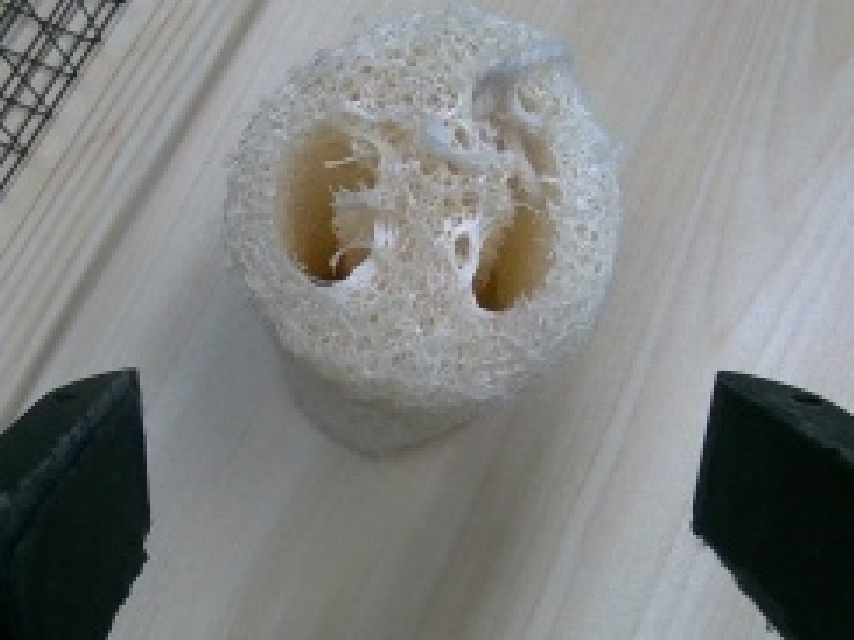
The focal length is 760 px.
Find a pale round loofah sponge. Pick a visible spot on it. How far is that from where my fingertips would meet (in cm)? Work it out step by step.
Where the fingertips would meet: pixel (422, 418), depth ≈ 11.4 cm
Pale round loofah sponge: pixel (425, 180), depth ≈ 11.7 cm
Ahead = object depth - fingertip depth = 11.7 - 11.4 = 0.3 cm
Right of the fingertips ≈ 0.1 cm
Down from the fingertips ≈ -3.6 cm
Total distance = sqrt(ahead^2 + right^2 + down^2) = sqrt(0.3^2 + 0.1^2 + (-3.6)^2) = 3.6 cm
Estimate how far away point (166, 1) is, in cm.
21.7
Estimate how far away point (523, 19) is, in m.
0.21
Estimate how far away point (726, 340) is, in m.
0.19
